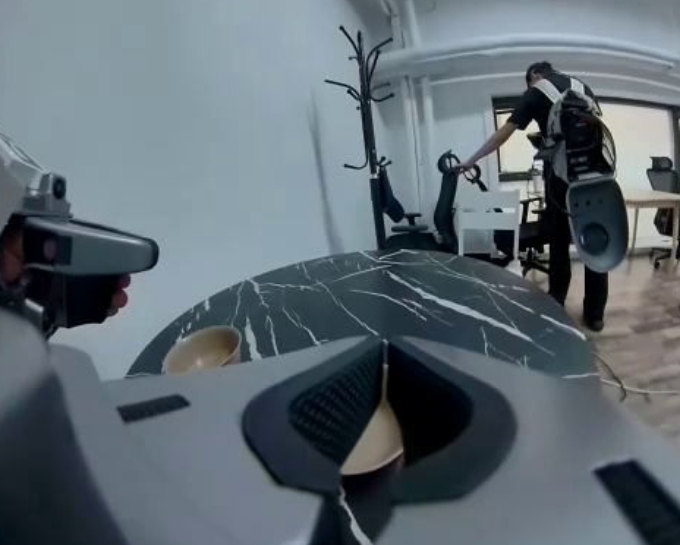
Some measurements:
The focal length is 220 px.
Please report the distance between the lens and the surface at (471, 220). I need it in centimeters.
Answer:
Approximately 115cm.
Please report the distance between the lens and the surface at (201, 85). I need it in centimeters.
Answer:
Approximately 56cm.
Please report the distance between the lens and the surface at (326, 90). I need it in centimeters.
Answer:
Approximately 113cm.
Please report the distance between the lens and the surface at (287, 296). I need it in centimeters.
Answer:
Approximately 54cm.
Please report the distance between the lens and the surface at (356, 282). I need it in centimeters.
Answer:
Approximately 55cm.
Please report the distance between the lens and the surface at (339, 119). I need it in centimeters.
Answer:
Approximately 129cm.
